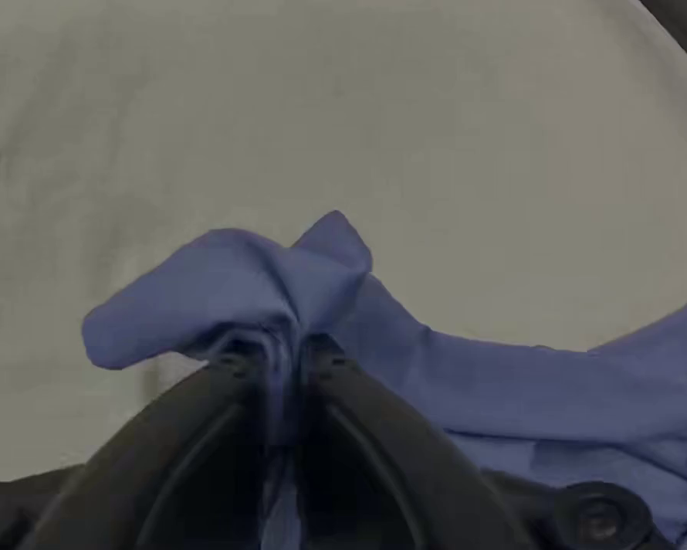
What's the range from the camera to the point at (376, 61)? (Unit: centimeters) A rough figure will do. 30
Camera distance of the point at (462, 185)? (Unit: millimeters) 281
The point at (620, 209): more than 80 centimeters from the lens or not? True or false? False.
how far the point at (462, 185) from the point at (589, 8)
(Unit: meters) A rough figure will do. 0.49
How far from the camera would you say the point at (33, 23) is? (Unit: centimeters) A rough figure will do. 22
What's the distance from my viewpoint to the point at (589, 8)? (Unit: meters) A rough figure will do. 0.51
